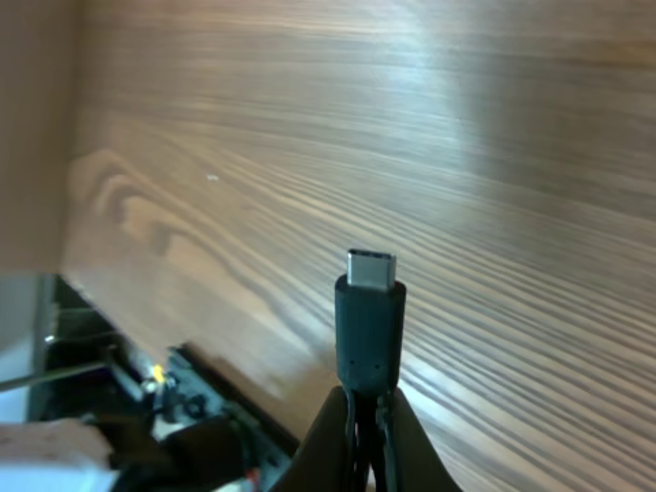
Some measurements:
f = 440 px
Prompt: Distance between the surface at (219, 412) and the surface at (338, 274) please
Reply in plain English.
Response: Straight-line distance, the surface at (219, 412) to the surface at (338, 274): 19.6 cm.

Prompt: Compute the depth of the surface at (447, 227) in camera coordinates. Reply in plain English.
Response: The estimated depth of the surface at (447, 227) from the camera is 30.3 cm.

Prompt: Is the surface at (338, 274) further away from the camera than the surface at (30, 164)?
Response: No.

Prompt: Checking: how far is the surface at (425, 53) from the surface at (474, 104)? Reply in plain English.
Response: The Euclidean distance from the surface at (425, 53) to the surface at (474, 104) measures 5.7 cm.

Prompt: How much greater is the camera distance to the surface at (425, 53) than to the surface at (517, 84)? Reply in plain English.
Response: The extra depth of the surface at (425, 53) over the surface at (517, 84) is 4.3 cm.

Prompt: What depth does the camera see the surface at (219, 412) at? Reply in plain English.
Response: The surface at (219, 412) sits 44.8 cm from the camera.

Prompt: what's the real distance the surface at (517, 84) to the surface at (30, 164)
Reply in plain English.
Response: The distance of the surface at (517, 84) from the surface at (30, 164) is about 76.4 cm.

